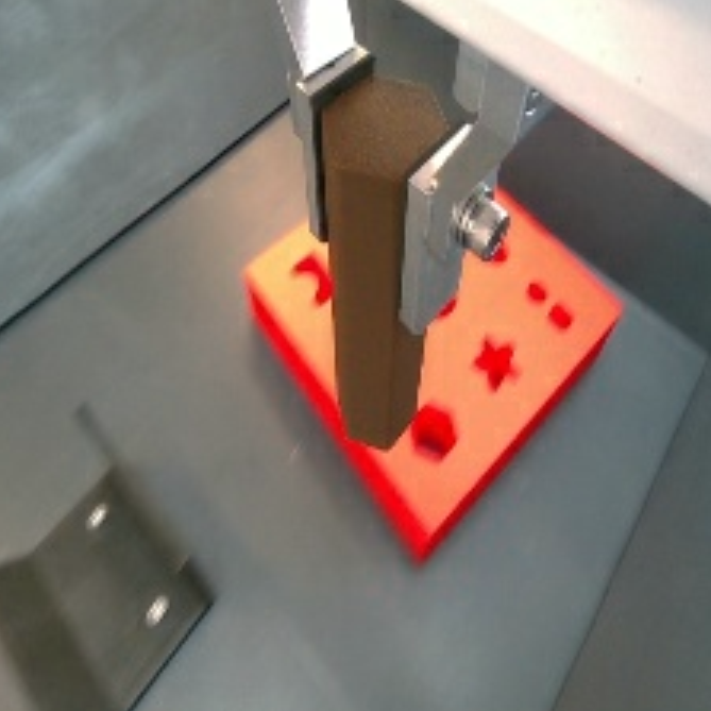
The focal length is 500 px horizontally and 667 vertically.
(1) Range to point 591,4? A rough figure will do. Write numbers in words.
Solution: three inches
(2) Range to point 629,476? A rough figure will do. Write numbers in words.
Solution: sixteen inches
(3) Range to point 511,422? A rough figure will do. Write numbers in words.
Solution: fifteen inches
(4) Range to point 447,208? A rough figure will do. Write numbers in words.
Solution: four inches
(5) Range to point 671,250? A rough figure will do. Write numbers in words.
Solution: seventeen inches
(6) Range to point 234,11? A rough figure will do. Write numbers in words.
Solution: twenty-two inches
